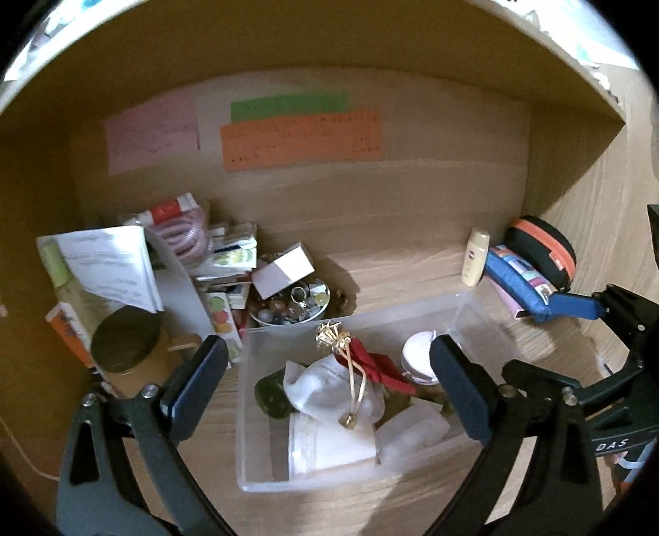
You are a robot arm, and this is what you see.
Question: Would you say the small white box is wider than 50 millimeters?
Answer: No

Question: Is the dark round lid nearer the camera than the small white box, or is it the reverse?
Answer: The dark round lid

Question: Measure how far the blue patchwork pouch located at x=522, y=276 and the pink coil located at x=181, y=235 are from each other. In mm, please. Roughly is fine.
Answer: 463 millimeters

